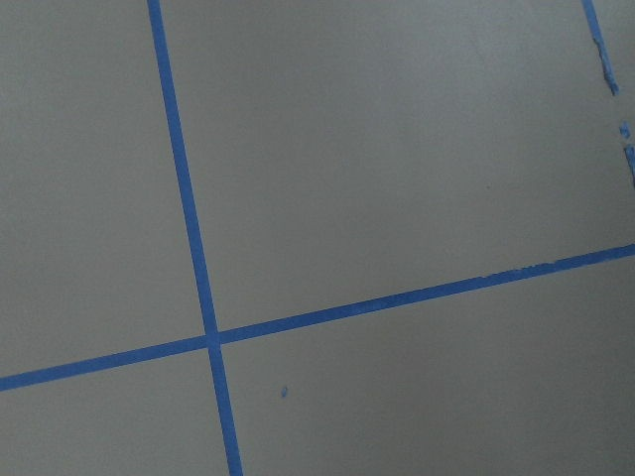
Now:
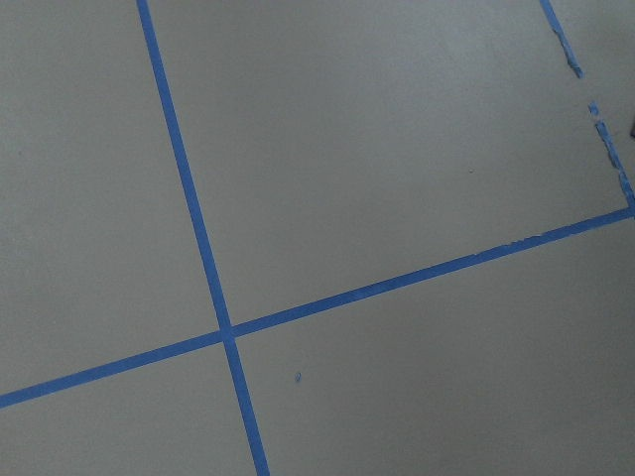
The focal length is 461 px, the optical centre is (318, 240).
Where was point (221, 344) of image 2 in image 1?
[206, 350]
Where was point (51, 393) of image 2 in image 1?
[19, 387]
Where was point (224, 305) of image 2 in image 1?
[212, 309]
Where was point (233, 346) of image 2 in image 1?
[218, 353]
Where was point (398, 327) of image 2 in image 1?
[394, 347]
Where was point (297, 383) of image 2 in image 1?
[282, 397]
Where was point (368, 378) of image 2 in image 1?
[358, 398]
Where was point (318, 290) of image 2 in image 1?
[314, 301]
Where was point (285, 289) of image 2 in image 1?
[278, 297]
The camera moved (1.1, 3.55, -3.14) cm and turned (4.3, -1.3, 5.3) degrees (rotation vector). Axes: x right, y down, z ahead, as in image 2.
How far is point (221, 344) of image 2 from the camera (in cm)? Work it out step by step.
In image 1: (206, 350)
Lens distortion: small
Without the rotation = (206, 350) rotated by (-4.3, 1.3, -5.3) degrees = (227, 396)
Shift in y = 396 - 344 = 52 px
Pixels from centre = 396 - 240 = 156 px
Depth = (focal length * move down - pixels from centre * move ahead) / shift = (461 * 3.55 - 156 * (-3.14)) / 52 = (1636.55 - (-489.84)) / 52 = 2126.39 / 52 = 40.9 cm
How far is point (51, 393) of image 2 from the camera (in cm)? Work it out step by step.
In image 1: (19, 387)
Lens distortion: small
Without the rotation = (19, 387) rotated by (-4.3, 1.3, -5.3) degrees = (42, 451)
Shift in y = 451 - 393 = 58 px
Pixels from centre = 451 - 240 = 211 px
Depth = (focal length * move down - pixels from centre * move ahead) / shift = (461 * 3.55 - 211 * (-3.14)) / 58 = (1636.55 - (-662.54)) / 58 = 2299.09 / 58 = 39.6 cm
